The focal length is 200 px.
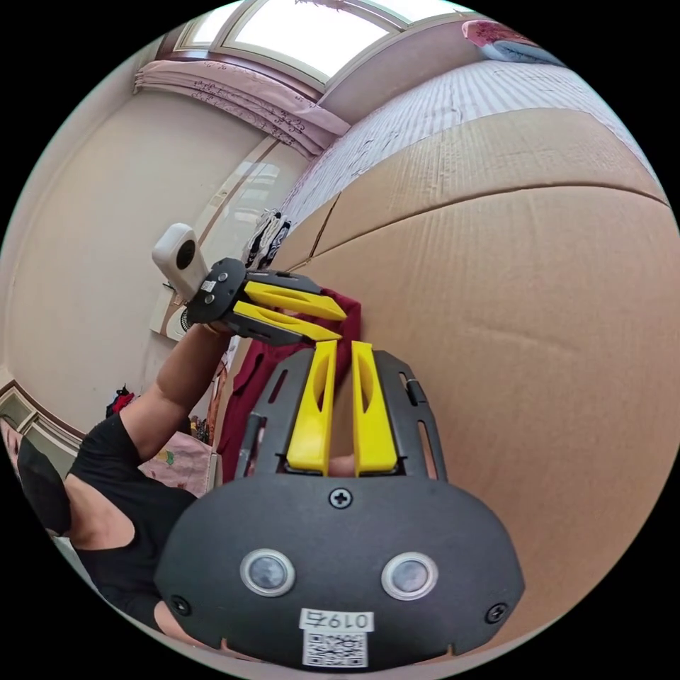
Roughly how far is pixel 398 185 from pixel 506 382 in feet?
1.559

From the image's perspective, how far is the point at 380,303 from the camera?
30.2 cm

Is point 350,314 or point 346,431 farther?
point 350,314

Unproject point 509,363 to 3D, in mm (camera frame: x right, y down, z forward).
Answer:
(152, 17, 141)

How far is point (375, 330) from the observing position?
290 mm

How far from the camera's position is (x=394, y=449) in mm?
64

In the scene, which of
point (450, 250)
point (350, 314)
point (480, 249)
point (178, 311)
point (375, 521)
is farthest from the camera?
point (178, 311)

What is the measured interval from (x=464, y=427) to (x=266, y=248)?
61.59 inches

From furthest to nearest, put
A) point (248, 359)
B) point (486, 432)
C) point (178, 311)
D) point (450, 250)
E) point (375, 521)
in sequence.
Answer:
1. point (178, 311)
2. point (248, 359)
3. point (450, 250)
4. point (486, 432)
5. point (375, 521)

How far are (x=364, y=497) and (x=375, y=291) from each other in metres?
0.308

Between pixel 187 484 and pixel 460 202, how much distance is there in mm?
2560

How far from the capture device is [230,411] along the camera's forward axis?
773 mm

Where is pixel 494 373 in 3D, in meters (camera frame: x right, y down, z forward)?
(0.140, 0.027, 0.150)

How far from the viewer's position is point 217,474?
54.15 inches

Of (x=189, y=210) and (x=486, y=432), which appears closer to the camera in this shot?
(x=486, y=432)

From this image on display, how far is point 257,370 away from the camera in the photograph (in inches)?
25.28

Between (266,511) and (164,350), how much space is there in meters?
2.460

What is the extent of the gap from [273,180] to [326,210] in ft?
7.160

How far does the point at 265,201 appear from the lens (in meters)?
1.974

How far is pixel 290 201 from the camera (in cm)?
183.1

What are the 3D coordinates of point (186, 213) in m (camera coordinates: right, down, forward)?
(-1.805, -1.520, 1.575)

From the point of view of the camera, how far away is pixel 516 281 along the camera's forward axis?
0.151 meters

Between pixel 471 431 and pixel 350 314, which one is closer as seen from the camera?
pixel 471 431
